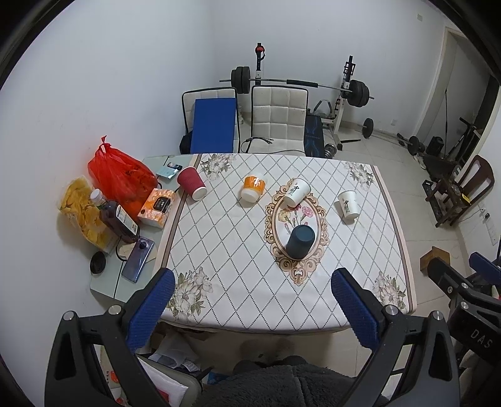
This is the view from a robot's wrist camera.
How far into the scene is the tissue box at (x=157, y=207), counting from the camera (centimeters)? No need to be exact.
60 cm.

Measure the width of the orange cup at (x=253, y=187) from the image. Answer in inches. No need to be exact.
3 in.

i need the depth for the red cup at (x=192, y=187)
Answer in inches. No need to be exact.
25 in.

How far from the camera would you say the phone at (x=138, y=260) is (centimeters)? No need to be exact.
53 cm.

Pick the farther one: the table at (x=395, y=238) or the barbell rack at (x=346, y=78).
The barbell rack.

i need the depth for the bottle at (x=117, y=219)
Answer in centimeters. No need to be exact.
47 cm.

